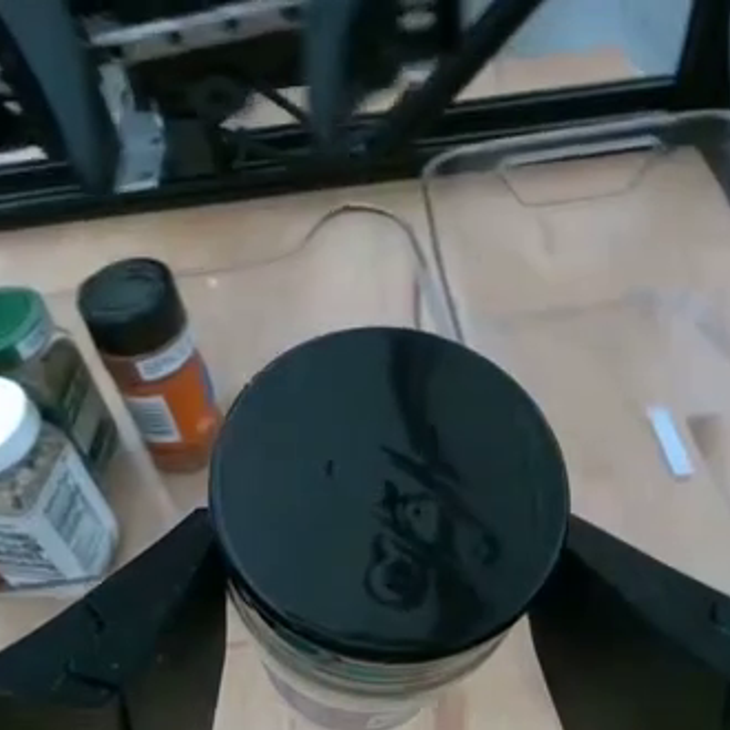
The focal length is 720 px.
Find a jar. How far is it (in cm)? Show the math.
Position in the image: (388, 509)
Edges: (211, 501), (569, 501)
Apparent size = 569 - 211 = 358 px
Physical size ≈ 4.0 cm
Distance = focal length * physical size / apparent size = 720 * 4.0 / 358 = 8.0 cm
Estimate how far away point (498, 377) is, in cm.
8.8
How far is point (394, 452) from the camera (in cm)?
8.3
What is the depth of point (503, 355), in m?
0.397
